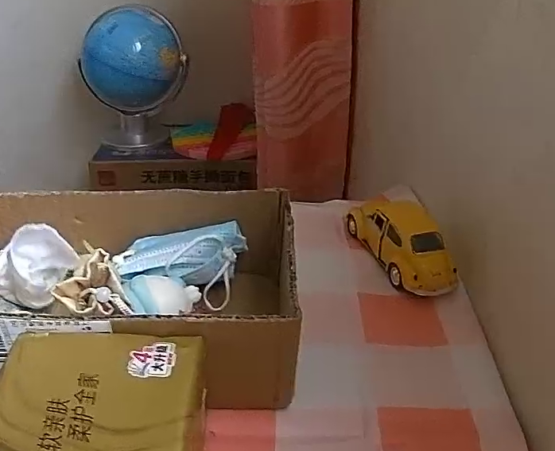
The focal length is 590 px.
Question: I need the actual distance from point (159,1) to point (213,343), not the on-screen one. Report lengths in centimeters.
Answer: My estimate is 107.5 centimeters.

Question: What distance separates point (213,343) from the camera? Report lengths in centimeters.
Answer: Maybe 27.9 centimeters.

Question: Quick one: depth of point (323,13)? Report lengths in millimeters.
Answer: About 829 millimeters from the camera.

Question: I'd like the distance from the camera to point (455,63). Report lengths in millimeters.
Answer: It's about 449 millimeters away.

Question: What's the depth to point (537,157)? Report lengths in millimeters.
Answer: Somewhere near 314 millimeters.

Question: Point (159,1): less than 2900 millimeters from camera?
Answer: yes

